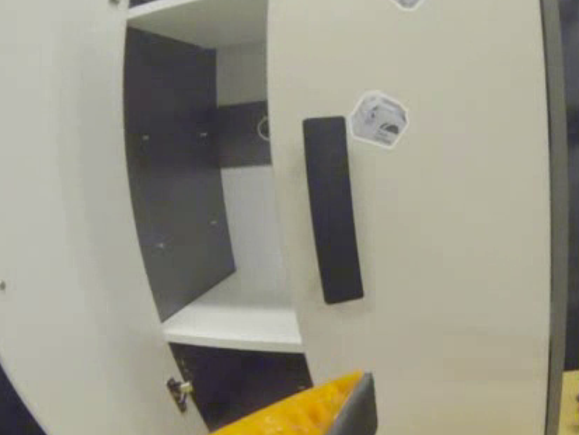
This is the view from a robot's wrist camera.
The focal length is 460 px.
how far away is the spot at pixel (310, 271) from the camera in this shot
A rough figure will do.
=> Approximately 37 cm
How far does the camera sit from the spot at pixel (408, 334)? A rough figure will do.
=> Approximately 39 cm
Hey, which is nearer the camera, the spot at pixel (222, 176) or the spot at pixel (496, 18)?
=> The spot at pixel (496, 18)
